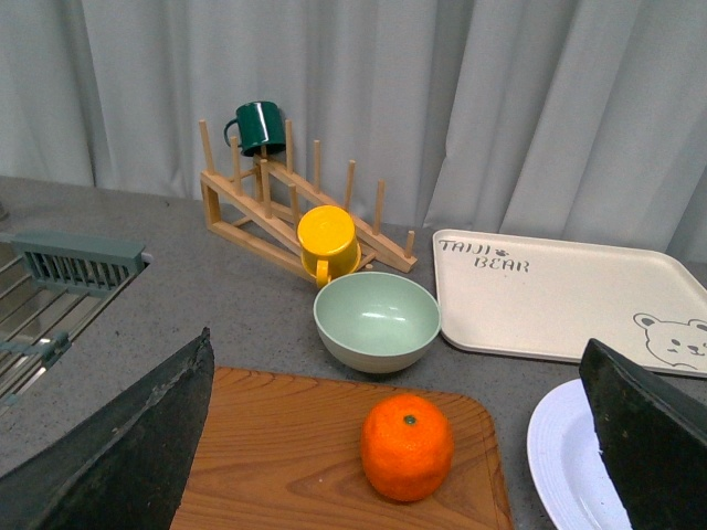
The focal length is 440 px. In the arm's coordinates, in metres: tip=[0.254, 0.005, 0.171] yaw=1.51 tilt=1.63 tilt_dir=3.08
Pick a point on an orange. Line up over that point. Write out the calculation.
Orange: pixel (405, 433)
Where the gripper would land: below the image
Gap right in the image: about 0.035 m
Gap up in the image: about 0.152 m
Image right, in the arm's axes = (cos(yaw), sin(yaw)) = (cos(1.51), sin(1.51)) = (0.061, 0.998)
Image up, in the arm's axes = (-sin(yaw), cos(yaw)) = (-0.998, 0.061)
Move = gap right * image right + gap up * image up = 0.035 * (0.061, 0.998) + 0.152 * (-0.998, 0.061) = (-0.150, 0.044) m
Target = tip + move = (0.254, 0.005) + (-0.150, 0.044) = (0.104, 0.049) m
Length of the move = sqrt((-0.150)^2 + 0.044^2) = 0.156 m
Lined up to begin with (within 0.02 m)? 0.156 >= 0.02, so no
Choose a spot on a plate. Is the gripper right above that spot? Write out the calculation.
Plate: pixel (578, 494)
Where the gripper would land: below the image
Gap right in the image: about 0.181 m
Gap up in the image: about 0.152 m
Image right, in the arm's axes = (cos(yaw), sin(yaw)) = (cos(1.51), sin(1.51)) = (0.061, 0.998)
Image up, in the arm's axes = (-sin(yaw), cos(yaw)) = (-0.998, 0.061)
Move = gap right * image right + gap up * image up = 0.181 * (0.061, 0.998) + 0.152 * (-0.998, 0.061) = (-0.141, 0.190) m
Target = tip + move = (0.254, 0.005) + (-0.141, 0.190) = (0.113, 0.195) m
Length of the move = sqrt((-0.141)^2 + 0.190^2) = 0.237 m
Lined up (within 0.02 m)? 0.237 >= 0.02, so no
